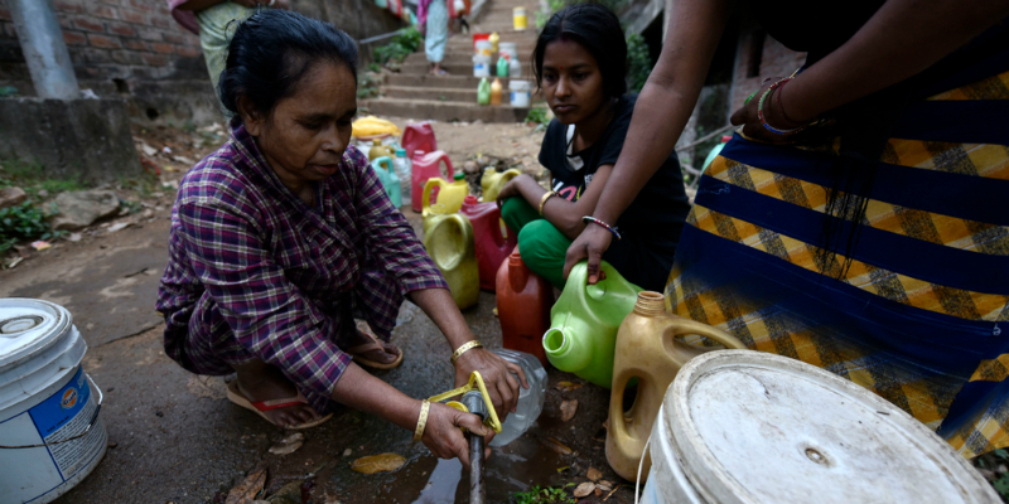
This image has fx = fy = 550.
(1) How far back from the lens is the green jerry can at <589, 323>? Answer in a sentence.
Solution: I'd say 102.6 centimeters.
